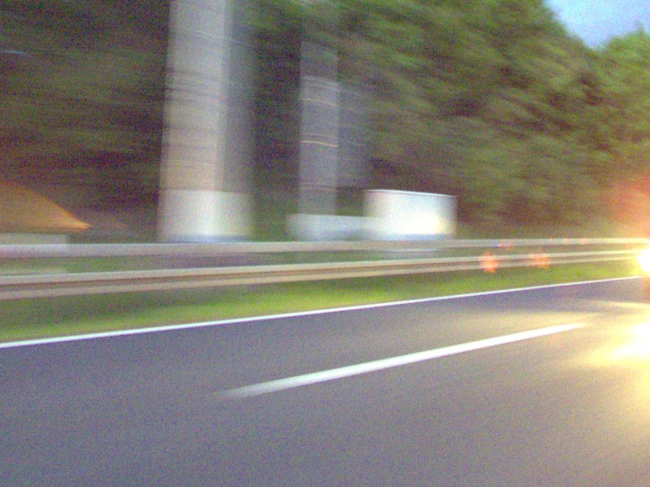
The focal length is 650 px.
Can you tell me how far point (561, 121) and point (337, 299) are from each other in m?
25.7

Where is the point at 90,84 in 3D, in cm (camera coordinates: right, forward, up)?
(-521, 1392, 340)

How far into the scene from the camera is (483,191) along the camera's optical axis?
25.2 m

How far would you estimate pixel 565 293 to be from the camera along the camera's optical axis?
14830 mm

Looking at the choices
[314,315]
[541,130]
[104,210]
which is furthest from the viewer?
[541,130]

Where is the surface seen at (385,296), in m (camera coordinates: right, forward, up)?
(1.23, 13.50, -1.05)

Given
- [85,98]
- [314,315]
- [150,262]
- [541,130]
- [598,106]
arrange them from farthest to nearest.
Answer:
[598,106] > [541,130] > [85,98] > [150,262] > [314,315]

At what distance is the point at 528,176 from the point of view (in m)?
28.4

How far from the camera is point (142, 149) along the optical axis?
1639 cm

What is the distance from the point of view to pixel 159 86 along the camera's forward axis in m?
16.2

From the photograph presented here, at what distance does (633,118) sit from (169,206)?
2743cm

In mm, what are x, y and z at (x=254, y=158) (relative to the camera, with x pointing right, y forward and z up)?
(-2251, 20134, 2594)

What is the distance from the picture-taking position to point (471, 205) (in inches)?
999

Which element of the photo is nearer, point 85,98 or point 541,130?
point 85,98

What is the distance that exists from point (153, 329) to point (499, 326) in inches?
202

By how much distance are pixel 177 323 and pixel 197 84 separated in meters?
5.08

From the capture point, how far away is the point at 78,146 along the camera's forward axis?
44.7ft

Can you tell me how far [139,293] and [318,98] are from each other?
7.56m

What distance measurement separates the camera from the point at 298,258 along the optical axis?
46.7 ft

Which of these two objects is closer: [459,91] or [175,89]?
[175,89]

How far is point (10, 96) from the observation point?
12986 mm

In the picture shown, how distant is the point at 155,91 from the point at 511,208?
58.3 feet

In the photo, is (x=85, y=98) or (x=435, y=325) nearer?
(x=435, y=325)
